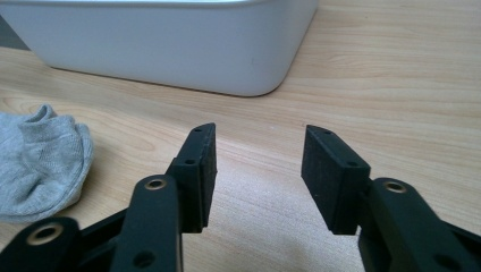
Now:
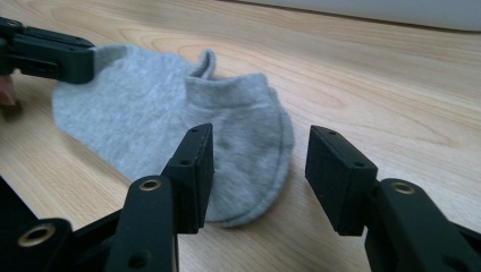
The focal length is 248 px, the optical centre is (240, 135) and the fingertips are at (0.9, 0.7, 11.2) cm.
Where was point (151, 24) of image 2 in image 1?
[34, 93]
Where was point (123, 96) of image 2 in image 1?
out of view
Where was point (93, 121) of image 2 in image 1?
out of view
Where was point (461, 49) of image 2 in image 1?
[237, 107]
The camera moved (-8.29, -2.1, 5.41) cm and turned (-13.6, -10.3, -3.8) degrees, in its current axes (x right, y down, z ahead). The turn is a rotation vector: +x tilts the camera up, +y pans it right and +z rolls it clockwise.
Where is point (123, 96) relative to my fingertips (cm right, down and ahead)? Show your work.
In image 1: out of view, so can't triangulate
Estimated depth ≈ 15.4 cm
Right of the camera = (x − centre x) × depth / focal length = (123 − 240) × 15.4 / 248 = -7.3 cm
Down from the camera = (y − centre y) × depth / focal length = (96 − 135) × 15.4 / 248 = -2.4 cm
From the fingertips = (right, down, depth) − fingertips = (-7.3, -2.4, 15.4) − (0.9, 0.7, 11.2) = (-8.2, -3.1, 4.2) cm
Between the fingers? no
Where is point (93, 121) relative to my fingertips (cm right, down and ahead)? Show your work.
In image 1: out of view, so can't triangulate
Estimated depth ≈ 14.9 cm
Right of the camera = (x − centre x) × depth / focal length = (93 − 240) × 14.9 / 248 = -8.8 cm
Down from the camera = (y − centre y) × depth / focal length = (121 − 135) × 14.9 / 248 = -0.8 cm
From the fingertips = (right, down, depth) − fingertips = (-8.8, -0.8, 14.9) − (0.9, 0.7, 11.2) = (-9.7, -1.5, 3.7) cm
Between the fingers? no
